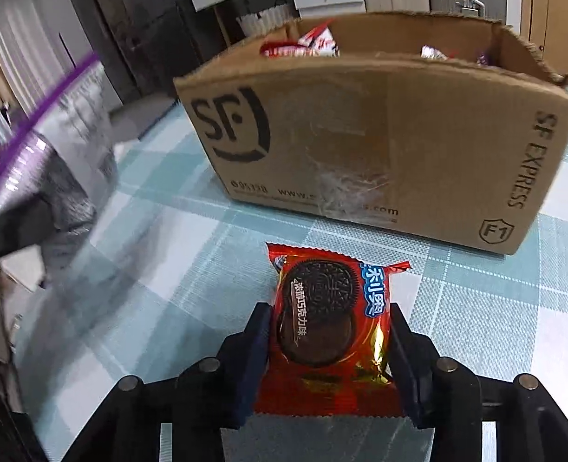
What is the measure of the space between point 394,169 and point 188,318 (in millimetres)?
143

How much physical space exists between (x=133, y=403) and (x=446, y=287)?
14.3 cm

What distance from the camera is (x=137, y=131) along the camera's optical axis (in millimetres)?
1839

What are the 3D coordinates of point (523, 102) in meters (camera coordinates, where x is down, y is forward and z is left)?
(-0.044, 0.062, -0.076)

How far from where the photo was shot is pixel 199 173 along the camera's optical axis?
0.846 feet

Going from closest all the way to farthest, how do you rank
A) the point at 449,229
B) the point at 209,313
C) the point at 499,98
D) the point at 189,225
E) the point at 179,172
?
the point at 499,98 < the point at 449,229 < the point at 209,313 < the point at 189,225 < the point at 179,172

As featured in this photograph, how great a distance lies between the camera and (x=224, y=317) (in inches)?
6.22

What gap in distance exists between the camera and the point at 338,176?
0.135m

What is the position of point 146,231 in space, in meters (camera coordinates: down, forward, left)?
(0.000, 0.231, 0.122)

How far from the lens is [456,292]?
12.4 centimetres

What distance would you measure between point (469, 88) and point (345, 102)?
0.047 meters

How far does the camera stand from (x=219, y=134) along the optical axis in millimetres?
148

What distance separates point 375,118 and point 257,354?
95 millimetres

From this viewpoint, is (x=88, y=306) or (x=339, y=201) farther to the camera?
(x=88, y=306)

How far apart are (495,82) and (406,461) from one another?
0.152 meters

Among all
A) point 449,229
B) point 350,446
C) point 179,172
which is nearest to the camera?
point 350,446

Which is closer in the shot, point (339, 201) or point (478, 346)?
point (478, 346)

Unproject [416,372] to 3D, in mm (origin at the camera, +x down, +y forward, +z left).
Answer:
(39, 66, -36)

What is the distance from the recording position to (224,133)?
145 mm

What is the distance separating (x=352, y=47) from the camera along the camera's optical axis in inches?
7.99

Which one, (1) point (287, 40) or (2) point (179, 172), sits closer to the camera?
(1) point (287, 40)

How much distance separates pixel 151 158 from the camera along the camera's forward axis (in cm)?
32.1

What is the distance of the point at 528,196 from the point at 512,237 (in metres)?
0.029
